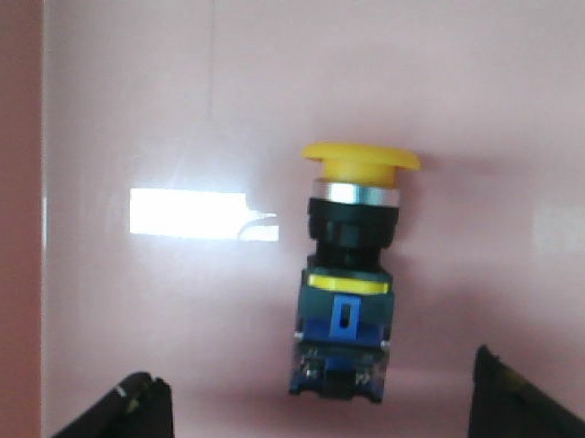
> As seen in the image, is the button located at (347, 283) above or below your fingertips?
Above.
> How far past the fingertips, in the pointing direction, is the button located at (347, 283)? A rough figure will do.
0.05 meters.
